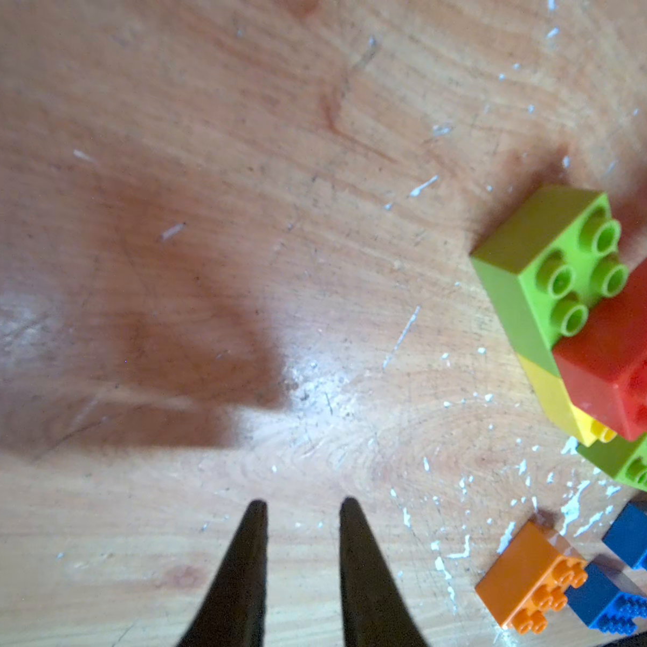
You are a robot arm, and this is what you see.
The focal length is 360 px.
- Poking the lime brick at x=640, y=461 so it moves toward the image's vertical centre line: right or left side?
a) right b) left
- a)
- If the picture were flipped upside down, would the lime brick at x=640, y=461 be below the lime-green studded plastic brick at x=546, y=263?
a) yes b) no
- b)
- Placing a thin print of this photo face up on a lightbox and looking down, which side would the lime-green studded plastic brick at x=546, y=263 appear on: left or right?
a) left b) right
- b)
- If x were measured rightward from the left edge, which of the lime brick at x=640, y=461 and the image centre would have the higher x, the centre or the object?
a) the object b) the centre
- a)
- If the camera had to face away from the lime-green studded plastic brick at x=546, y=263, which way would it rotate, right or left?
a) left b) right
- a)
